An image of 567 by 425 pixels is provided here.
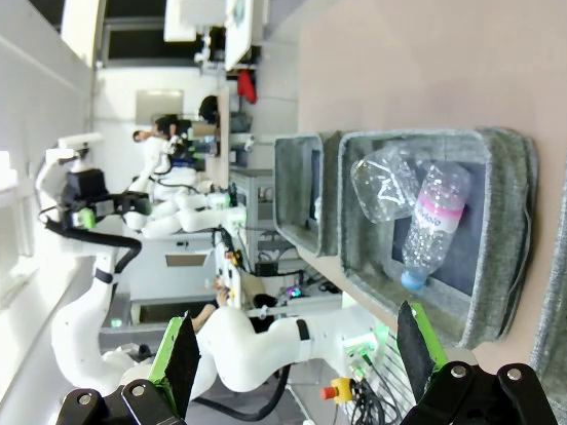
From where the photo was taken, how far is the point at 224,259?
8.551 ft

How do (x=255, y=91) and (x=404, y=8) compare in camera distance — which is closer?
(x=404, y=8)

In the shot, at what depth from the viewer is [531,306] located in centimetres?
31.5

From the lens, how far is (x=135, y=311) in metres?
5.35

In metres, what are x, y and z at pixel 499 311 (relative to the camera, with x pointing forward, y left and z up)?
(0.320, -0.214, -0.097)

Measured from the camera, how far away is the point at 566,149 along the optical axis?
0.27 metres

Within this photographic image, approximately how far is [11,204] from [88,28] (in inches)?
141.52

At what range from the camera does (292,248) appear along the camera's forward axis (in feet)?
8.75

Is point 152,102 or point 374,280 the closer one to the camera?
point 374,280

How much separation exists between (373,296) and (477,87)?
0.30 metres

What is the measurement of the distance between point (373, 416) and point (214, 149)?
1.92 metres

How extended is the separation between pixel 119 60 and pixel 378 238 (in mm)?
6086

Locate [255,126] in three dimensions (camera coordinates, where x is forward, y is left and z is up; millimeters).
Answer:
(4689, 359, 1091)

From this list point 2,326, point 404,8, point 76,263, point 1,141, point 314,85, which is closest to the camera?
point 404,8

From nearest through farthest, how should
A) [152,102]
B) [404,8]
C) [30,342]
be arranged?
[404,8]
[30,342]
[152,102]

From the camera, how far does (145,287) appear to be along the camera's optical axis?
539.7 cm

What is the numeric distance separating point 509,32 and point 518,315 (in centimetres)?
30.2

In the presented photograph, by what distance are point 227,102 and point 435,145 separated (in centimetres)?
179.7

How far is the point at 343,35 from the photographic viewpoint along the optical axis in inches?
27.14

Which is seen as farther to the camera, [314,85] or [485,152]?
[314,85]

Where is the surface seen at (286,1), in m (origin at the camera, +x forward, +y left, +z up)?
(3.702, -0.027, 2.331)

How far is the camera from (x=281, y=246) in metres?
2.62

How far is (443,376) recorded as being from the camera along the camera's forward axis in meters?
0.10
